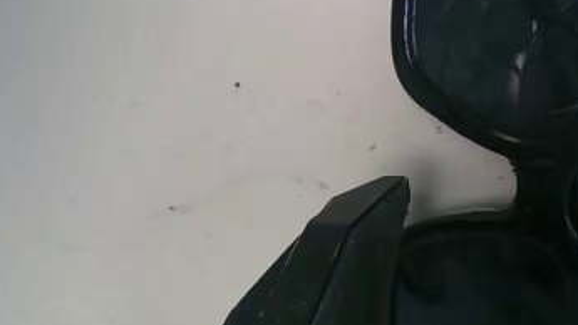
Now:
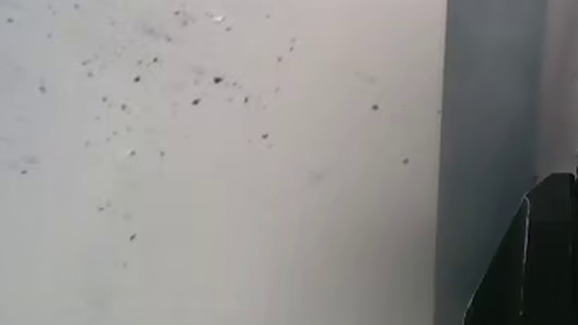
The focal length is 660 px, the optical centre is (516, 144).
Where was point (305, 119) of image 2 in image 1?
out of view
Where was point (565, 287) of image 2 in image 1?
on the gripper
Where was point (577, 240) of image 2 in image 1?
on the gripper
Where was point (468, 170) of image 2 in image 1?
out of view
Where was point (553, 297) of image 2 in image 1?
on the gripper
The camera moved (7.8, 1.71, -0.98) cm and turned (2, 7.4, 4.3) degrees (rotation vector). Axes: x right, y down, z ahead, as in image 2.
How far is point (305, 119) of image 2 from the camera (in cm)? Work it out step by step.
In image 1: out of view, so can't triangulate
Depth ≈ 17.1 cm
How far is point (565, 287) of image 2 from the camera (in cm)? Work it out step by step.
In image 1: it moves with the camera, so can't triangulate
Depth ≈ 9.3 cm
